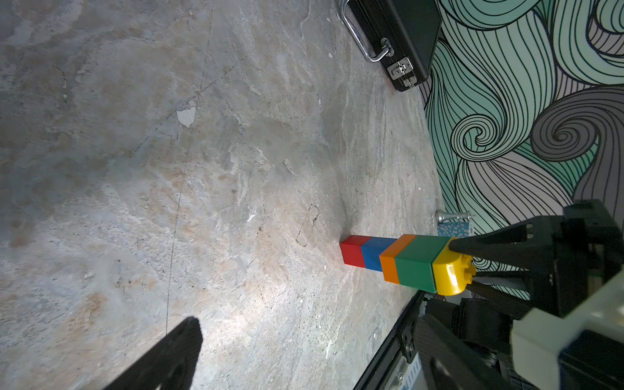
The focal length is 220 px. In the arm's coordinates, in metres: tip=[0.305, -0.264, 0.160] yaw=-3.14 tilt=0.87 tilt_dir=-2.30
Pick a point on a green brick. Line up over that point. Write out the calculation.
Green brick: at (414, 260)
Going straight down, the gripper lands at: (210, 272)
Error right in the picture ≈ 0.174 m
Error up in the picture ≈ 0.008 m
Picture right, in the arm's axes = (cos(yaw), sin(yaw)) = (cos(-3.14), sin(-3.14)) = (-1.000, -0.002)
Picture up, in the arm's axes = (-sin(yaw), cos(yaw)) = (0.002, -1.000)
Move = error right × picture right + error up × picture up = 0.174 × (-1.000, -0.002) + 0.008 × (0.002, -1.000) = (-0.174, -0.008) m
New position = tip + move = (0.305, -0.264) + (-0.174, -0.008) = (0.131, -0.272) m
Length of the move = √((-0.174)² + (-0.008)²) = 0.174 m
Lined up to begin with (within 0.02 m)? 0.174 ≥ 0.02, so no
